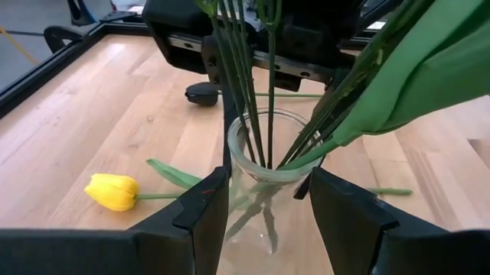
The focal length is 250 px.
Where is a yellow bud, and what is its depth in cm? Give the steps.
Position in the image: (112, 189)
Endpoints: (90, 183), (134, 197)
Size in pixels = √((134 - 90)² + (197 - 183)²) = 46 px
Real size ≈ 4.2 cm
Depth = focal length · real size / size in pixels = 250 · 4.2 / 46 = 22.8 cm
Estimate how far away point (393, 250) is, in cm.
5.5
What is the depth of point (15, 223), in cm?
23.3
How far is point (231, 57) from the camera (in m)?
0.14
